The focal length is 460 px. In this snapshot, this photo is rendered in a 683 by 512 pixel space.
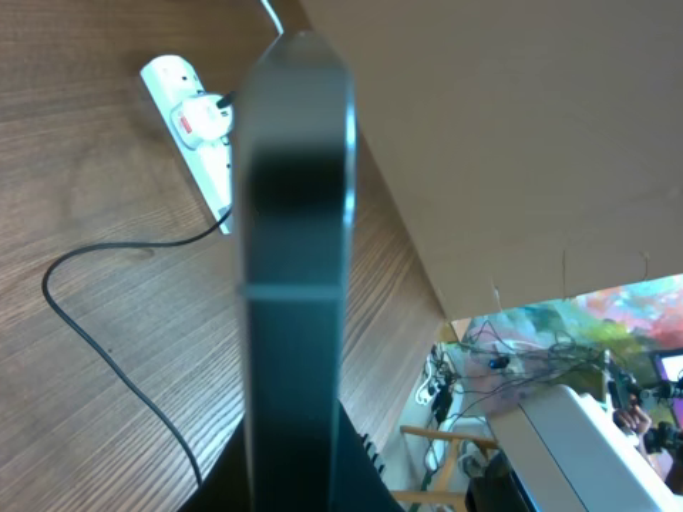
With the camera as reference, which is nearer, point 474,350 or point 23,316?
point 23,316

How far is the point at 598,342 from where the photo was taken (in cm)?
214.2

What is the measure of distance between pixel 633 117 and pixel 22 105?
739mm

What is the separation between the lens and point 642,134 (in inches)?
26.48

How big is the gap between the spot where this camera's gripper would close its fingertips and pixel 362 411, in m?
0.577

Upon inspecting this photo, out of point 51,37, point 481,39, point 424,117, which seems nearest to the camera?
point 51,37

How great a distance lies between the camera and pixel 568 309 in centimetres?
213.6

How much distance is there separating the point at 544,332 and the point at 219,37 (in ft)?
6.801

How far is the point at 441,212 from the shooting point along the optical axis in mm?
838

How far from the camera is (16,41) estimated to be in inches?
14.86

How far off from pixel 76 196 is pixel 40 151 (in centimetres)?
4.7

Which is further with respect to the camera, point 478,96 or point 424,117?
point 424,117

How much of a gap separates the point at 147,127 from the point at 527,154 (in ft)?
1.844

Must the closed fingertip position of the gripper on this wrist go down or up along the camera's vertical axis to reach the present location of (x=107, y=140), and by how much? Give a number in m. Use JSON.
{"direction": "up", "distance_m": 0.147}

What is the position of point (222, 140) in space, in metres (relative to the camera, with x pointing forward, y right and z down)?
(0.514, -0.136, -0.132)

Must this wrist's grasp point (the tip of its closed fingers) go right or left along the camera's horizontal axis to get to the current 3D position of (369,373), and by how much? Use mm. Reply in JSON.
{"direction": "right", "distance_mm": 48}

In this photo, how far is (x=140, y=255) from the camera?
0.426 m

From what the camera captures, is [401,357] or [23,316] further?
[401,357]

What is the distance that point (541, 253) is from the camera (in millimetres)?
797

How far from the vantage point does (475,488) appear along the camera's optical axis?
17.4cm

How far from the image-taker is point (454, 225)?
0.840m

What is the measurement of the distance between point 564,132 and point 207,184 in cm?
53.0

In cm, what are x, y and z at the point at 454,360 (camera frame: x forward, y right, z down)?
(252.3, 59.5, 55.8)

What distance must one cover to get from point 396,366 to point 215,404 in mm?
358

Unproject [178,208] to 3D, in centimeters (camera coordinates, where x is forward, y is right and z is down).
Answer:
(47.7, -17.4, -5.1)

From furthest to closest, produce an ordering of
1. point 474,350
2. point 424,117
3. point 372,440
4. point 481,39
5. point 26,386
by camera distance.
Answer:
point 474,350 > point 424,117 > point 481,39 > point 372,440 > point 26,386

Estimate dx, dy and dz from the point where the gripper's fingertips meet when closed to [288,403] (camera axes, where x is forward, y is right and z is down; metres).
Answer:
(-0.039, 0.003, -0.016)
